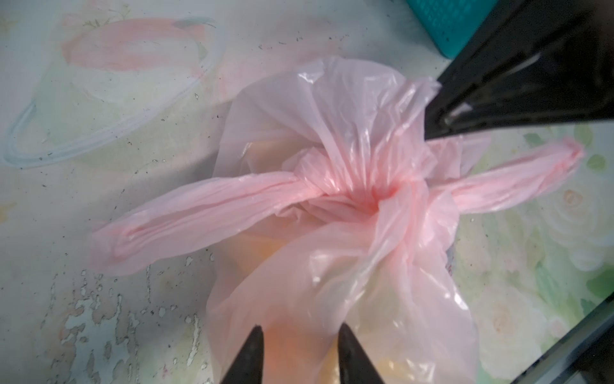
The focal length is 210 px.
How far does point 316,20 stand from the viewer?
12.37 inches

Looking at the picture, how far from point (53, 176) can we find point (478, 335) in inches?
19.20

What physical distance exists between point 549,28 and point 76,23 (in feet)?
1.458

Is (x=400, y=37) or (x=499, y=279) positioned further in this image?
(x=400, y=37)

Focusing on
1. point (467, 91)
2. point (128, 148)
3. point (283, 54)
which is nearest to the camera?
point (467, 91)

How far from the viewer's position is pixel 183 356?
204 mm

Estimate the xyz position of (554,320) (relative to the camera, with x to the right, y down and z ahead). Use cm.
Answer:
(29.9, 12.0, 25.1)

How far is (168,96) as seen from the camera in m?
0.262

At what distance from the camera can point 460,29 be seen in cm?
27.8

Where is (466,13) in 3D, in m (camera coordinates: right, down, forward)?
(0.204, -0.224, 0.264)

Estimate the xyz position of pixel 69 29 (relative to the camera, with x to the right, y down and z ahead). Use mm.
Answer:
(-286, -210, 270)

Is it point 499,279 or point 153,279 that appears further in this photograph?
point 499,279

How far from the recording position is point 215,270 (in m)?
0.224

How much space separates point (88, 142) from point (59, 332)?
0.181 metres

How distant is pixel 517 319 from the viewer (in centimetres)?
24.7

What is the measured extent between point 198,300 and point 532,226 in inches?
16.11

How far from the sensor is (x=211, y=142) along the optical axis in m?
0.254

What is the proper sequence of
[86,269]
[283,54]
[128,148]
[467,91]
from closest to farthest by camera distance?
[467,91], [86,269], [128,148], [283,54]

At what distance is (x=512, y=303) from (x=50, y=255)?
0.499m

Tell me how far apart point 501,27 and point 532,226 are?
314 millimetres

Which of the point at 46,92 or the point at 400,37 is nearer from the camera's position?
the point at 46,92

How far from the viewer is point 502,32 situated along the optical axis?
0.075 m

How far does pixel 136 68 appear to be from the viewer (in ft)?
0.874
